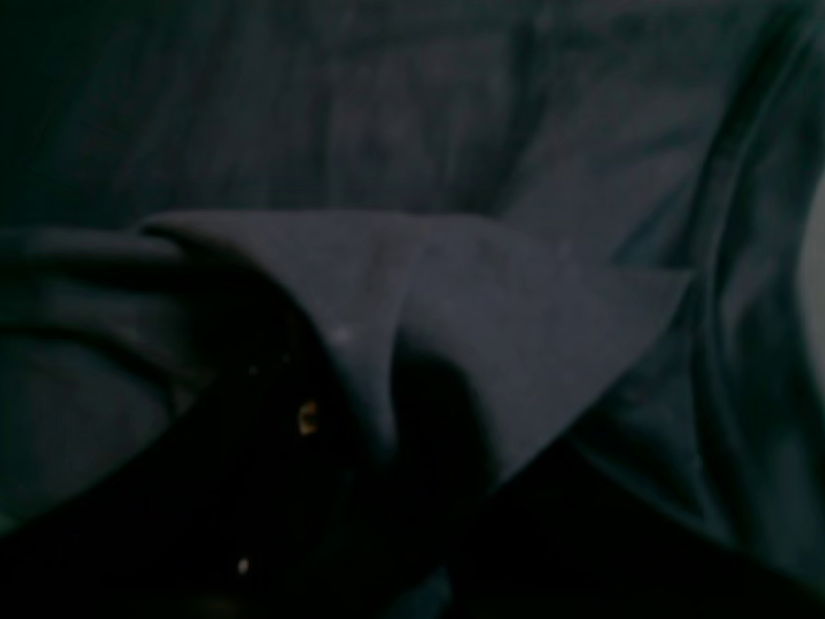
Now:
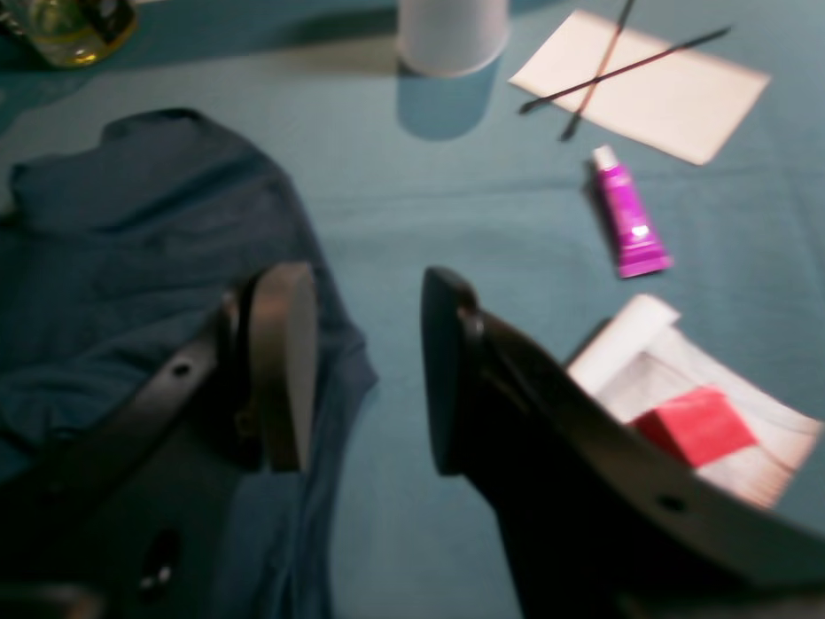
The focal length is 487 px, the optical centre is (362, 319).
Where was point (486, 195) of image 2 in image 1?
out of view
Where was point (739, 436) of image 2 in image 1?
out of view
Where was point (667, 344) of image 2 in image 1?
out of view
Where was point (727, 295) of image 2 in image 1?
out of view
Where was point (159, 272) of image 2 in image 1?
out of view
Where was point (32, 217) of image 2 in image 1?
out of view
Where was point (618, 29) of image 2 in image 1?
out of view
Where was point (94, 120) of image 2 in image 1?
out of view
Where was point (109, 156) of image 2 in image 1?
out of view
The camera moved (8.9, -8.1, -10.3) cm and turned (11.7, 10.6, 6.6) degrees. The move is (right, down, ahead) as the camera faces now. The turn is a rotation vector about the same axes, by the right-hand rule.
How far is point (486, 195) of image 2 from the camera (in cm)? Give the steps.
In image 1: out of view, so can't triangulate
Depth by eye ≈ 31.5 cm
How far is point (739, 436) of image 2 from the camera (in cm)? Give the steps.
In image 1: out of view, so can't triangulate
Depth by eye ≈ 20.3 cm
